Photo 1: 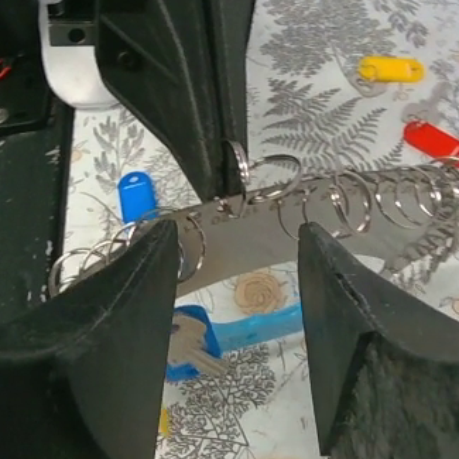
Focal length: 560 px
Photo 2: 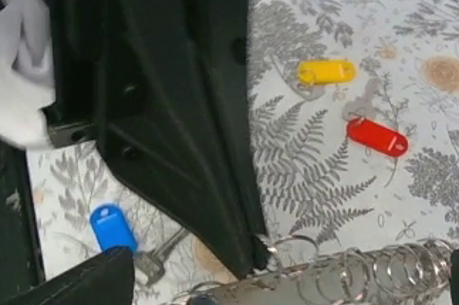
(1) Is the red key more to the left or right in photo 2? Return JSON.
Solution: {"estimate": "right"}
